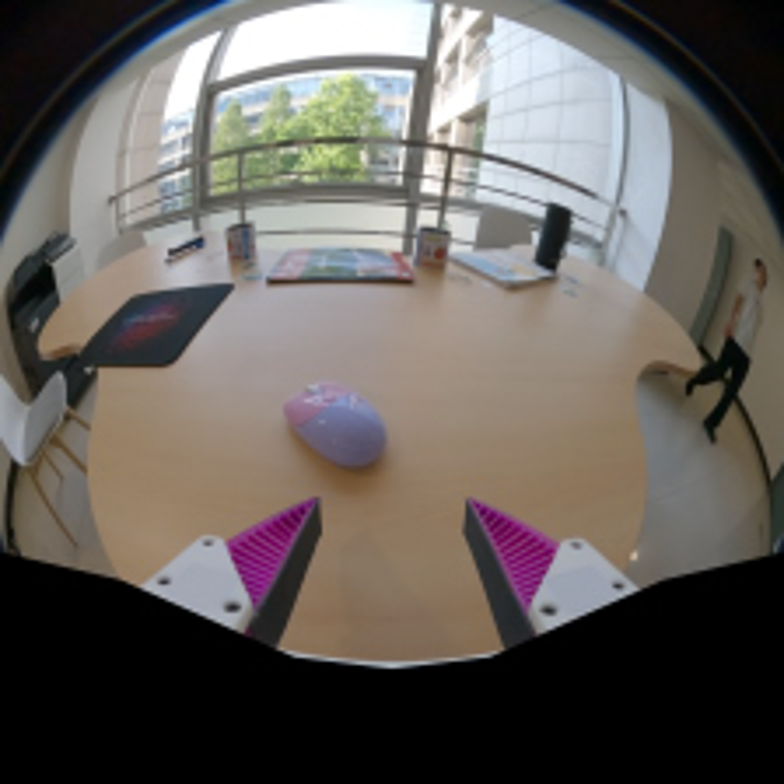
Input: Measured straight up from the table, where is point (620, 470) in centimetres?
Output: Around 0.0cm
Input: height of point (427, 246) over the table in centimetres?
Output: Around 5.1cm
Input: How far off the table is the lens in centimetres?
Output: Around 21.8cm
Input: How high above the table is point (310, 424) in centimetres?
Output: Around 2.7cm
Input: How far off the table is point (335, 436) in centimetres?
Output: Around 3.0cm
